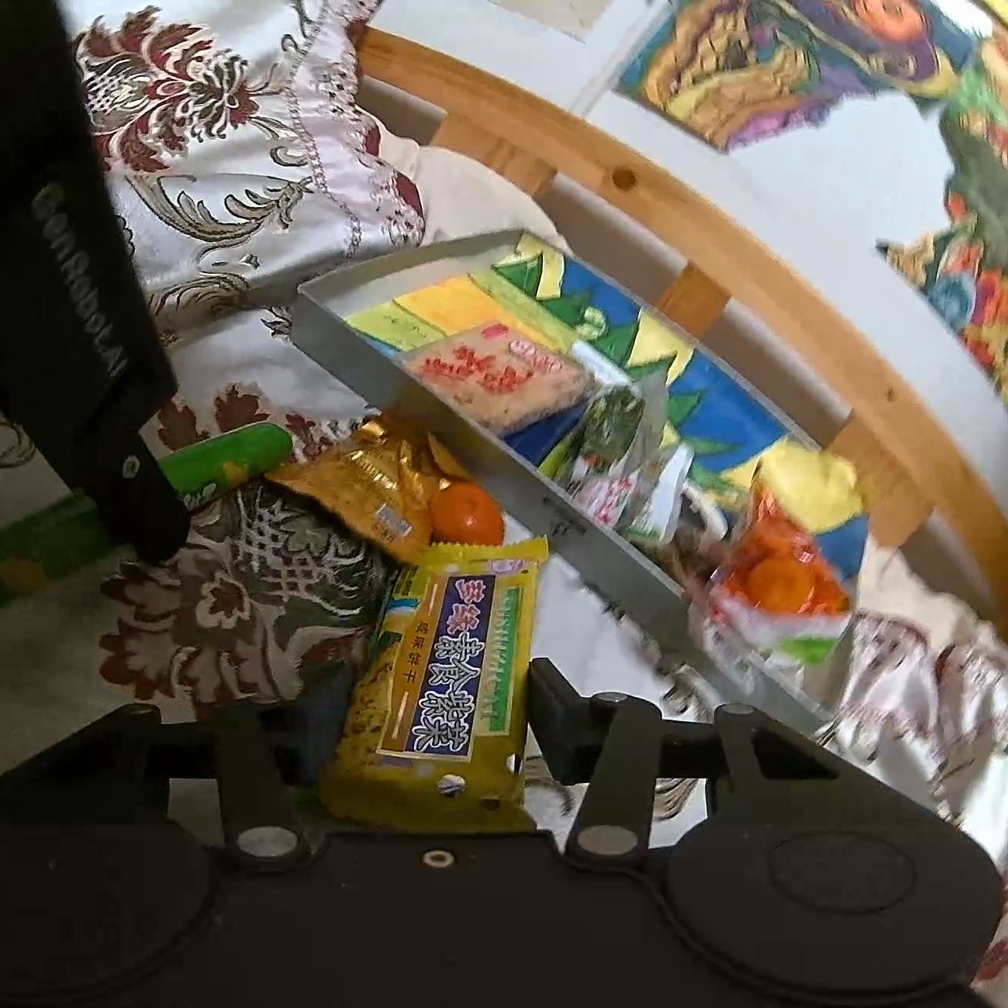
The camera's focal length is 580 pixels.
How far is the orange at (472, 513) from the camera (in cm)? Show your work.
Physical size ≈ 3.1 cm
Edge pixels: (430, 509), (503, 516)
Size in the image = √((503 − 430)² + (516 − 509)²) = 73 px
Distance = focal length × physical size ÷ size in the image = 580 × 3.1 ÷ 73 = 24.6 cm
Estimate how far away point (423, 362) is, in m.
0.295
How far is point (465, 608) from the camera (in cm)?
16.3
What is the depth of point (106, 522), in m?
0.128
